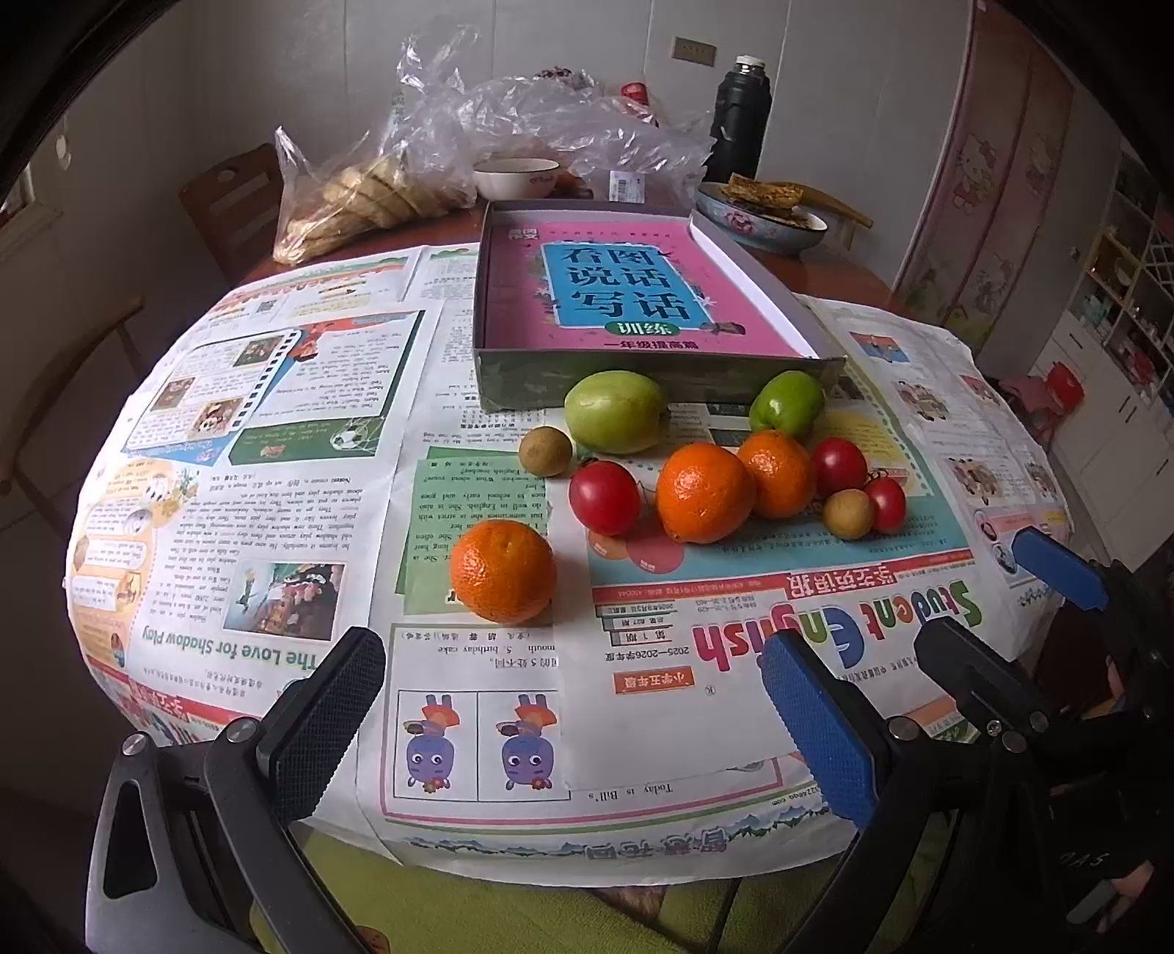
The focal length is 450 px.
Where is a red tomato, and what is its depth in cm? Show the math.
Pixel: (604, 497)
Edge pixels: (578, 470), (633, 526)
Apparent span = √((633 − 578)² + (526 − 470)²) = 78 px
True span ≈ 3.3 cm
Distance from the camera = focal length × true span ÷ apparent span = 450 × 3.3 ÷ 78 = 19.0 cm
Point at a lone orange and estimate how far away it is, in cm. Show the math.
Pixel: (503, 571)
Edge pixels: (449, 572), (556, 572)
Apparent span = 556 − 449 = 107 px
True span ≈ 3.9 cm
Distance from the camera = focal length × true span ÷ apparent span = 450 × 3.9 ÷ 107 = 16.4 cm
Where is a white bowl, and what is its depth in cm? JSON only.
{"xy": [513, 175], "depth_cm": 43.3}
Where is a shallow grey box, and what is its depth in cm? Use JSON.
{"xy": [513, 382], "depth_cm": 22.9}
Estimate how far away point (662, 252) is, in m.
0.393
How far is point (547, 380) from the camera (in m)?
0.230
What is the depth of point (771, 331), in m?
0.308
